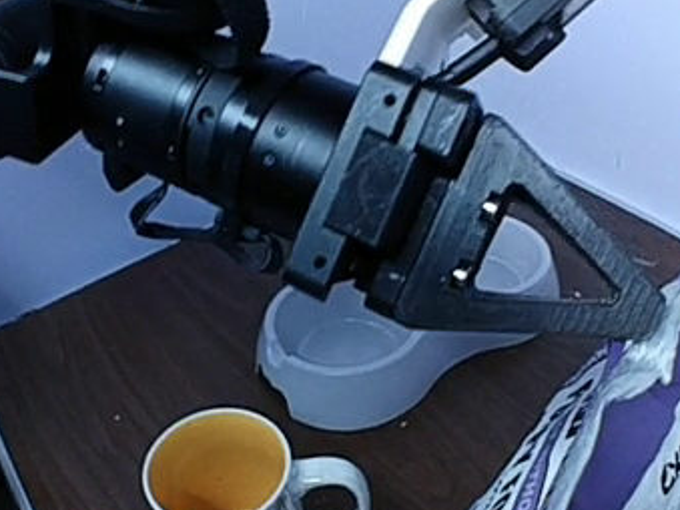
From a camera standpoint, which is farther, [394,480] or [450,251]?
[394,480]

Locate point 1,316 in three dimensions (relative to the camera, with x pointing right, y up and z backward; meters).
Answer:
(-0.394, -0.068, -0.721)

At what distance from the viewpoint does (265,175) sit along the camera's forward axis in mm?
204

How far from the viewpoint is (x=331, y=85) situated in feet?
0.691

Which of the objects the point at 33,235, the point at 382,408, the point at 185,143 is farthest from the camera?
the point at 33,235

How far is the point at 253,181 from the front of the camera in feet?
0.677

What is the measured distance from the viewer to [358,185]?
0.559ft

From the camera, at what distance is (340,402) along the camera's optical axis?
527 mm

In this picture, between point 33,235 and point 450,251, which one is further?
point 33,235

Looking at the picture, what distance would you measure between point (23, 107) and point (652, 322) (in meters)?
0.215

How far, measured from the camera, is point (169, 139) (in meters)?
0.213

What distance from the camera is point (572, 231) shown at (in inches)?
7.49

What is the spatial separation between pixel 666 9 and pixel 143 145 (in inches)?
25.52

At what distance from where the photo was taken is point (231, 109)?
0.204m

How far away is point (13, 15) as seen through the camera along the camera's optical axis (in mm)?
219

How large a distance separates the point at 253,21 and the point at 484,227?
9.5 cm

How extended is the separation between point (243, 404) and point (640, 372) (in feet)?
1.396

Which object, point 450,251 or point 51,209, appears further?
point 51,209

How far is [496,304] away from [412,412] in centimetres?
37.2

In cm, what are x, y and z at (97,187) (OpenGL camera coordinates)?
(-27.5, 7.8, -73.8)

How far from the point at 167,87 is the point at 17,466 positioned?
446 millimetres

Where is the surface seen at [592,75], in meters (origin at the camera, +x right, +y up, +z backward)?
(0.308, 0.221, -0.774)

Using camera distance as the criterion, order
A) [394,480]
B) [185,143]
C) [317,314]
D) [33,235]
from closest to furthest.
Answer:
[185,143] → [394,480] → [317,314] → [33,235]
